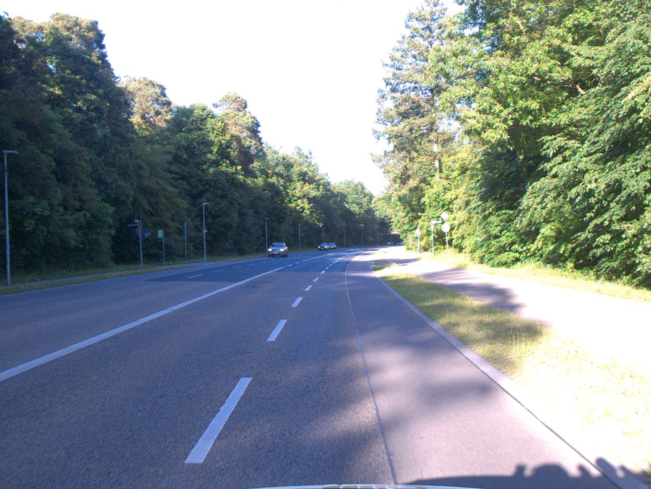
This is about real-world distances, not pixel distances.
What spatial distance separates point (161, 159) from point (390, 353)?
50961mm

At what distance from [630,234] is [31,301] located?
644 inches

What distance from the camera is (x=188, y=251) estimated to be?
64.1m

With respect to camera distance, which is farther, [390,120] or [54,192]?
[390,120]

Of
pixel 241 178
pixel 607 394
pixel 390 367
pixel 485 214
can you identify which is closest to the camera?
pixel 607 394

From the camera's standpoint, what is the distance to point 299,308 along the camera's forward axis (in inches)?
650

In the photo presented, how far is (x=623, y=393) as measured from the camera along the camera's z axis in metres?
6.72

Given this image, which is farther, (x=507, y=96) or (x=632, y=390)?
(x=507, y=96)

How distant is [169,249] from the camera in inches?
2338

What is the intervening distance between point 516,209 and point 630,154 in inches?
613

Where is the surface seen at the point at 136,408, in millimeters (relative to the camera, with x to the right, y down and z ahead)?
(-1798, 1487, 6316)

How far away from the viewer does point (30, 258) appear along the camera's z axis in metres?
33.2

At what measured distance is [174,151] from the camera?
2427 inches

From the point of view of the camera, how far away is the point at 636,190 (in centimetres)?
1671

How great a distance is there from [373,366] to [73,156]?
32.0 meters

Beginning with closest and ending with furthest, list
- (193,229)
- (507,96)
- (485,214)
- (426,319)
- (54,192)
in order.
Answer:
(426,319)
(507,96)
(54,192)
(485,214)
(193,229)

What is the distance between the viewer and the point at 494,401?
671 cm

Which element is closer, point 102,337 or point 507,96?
point 102,337

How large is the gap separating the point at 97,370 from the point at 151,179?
51.5 metres

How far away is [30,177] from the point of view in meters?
30.9

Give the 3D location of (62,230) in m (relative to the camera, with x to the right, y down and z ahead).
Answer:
(-14.22, -0.76, 35.90)

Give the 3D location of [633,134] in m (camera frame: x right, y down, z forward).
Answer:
(8.58, -2.92, 18.11)

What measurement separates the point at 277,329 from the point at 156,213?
49.3 metres
